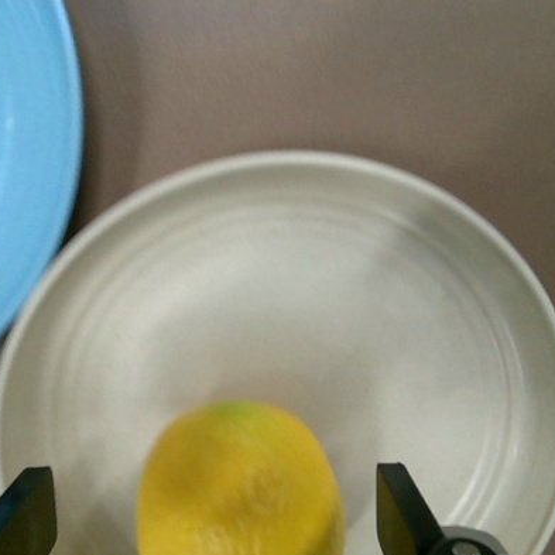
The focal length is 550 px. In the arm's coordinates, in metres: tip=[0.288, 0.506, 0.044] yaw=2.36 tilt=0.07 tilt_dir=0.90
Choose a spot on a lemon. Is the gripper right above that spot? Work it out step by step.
Lemon: pixel (240, 503)
Where the gripper would land: (217, 472)
Gap right in the image: about 0.007 m
Gap up in the image: about 0.001 m
Image right, in the arm's axes = (cos(yaw), sin(yaw)) = (cos(2.36), sin(2.36)) = (-0.710, 0.704)
Image up, in the arm's axes = (-sin(yaw), cos(yaw)) = (-0.704, -0.710)
Move = gap right * image right + gap up * image up = 0.007 * (-0.710, 0.704) + 0.001 * (-0.704, -0.710) = (-0.006, 0.004) m
Target = tip + move = (0.288, 0.506) + (-0.006, 0.004) = (0.282, 0.510) m
Length of the move = sqrt((-0.006)^2 + 0.004^2) = 0.007 m
Lined up (within 0.02 m)? 0.007 < 0.02, so yes
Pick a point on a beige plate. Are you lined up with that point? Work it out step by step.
Beige plate: pixel (363, 285)
Where the gripper would land: (217, 472)
Gap right in the image: about 0.047 m
Gap up in the image: about 0.052 m
Image right, in the arm's axes = (cos(yaw), sin(yaw)) = (cos(2.36), sin(2.36)) = (-0.710, 0.704)
Image up, in the arm's axes = (-sin(yaw), cos(yaw)) = (-0.704, -0.710)
Move = gap right * image right + gap up * image up = 0.047 * (-0.710, 0.704) + 0.052 * (-0.704, -0.710) = (-0.070, -0.004) m
Target = tip + move = (0.288, 0.506) + (-0.070, -0.004) = (0.218, 0.502) m
Length of the move = sqrt((-0.070)^2 + (-0.004)^2) = 0.070 m
Lined up (within 0.02 m)? 0.070 >= 0.02, so no
